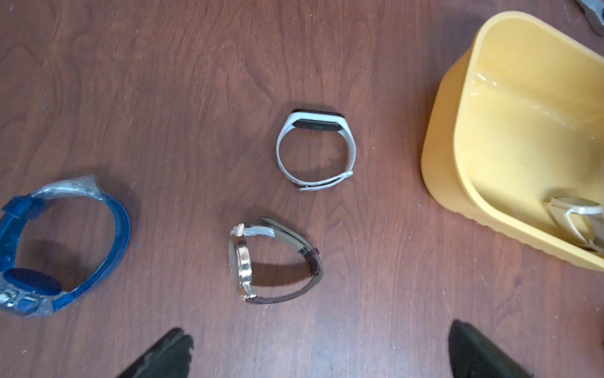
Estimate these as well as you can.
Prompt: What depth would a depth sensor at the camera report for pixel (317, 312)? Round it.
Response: 22 centimeters

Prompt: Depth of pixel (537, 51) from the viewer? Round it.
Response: 22 centimeters

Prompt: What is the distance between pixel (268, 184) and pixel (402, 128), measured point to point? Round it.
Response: 13 centimeters

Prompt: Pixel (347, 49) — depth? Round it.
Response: 25 centimeters

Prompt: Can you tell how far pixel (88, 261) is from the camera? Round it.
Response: 20 centimeters

